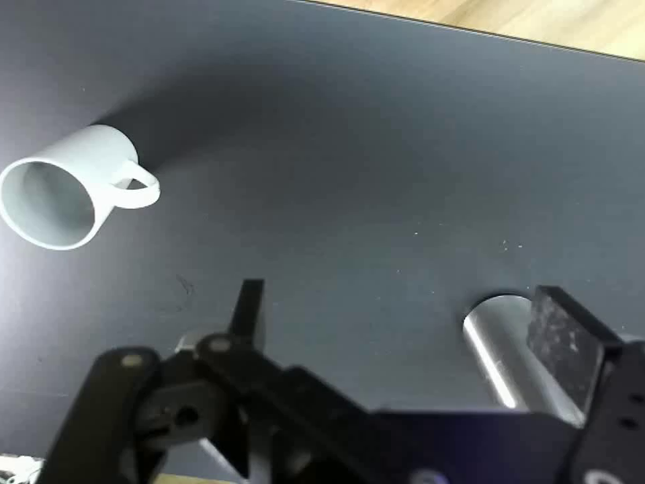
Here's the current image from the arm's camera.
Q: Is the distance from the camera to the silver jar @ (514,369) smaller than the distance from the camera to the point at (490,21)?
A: Yes.
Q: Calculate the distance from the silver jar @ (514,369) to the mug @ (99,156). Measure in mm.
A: The segment joining the silver jar @ (514,369) and the mug @ (99,156) has a length of 454 mm.
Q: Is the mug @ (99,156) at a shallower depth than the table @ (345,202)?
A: Yes.
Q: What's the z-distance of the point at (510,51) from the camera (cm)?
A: Looking through the camera, the point at (510,51) is about 47.0 cm away.
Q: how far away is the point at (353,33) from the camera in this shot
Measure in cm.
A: The estimated depth of the point at (353,33) from the camera is 46.1 cm.
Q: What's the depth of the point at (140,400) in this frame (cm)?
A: The distance between the lens and the point at (140,400) is 9.5 cm.
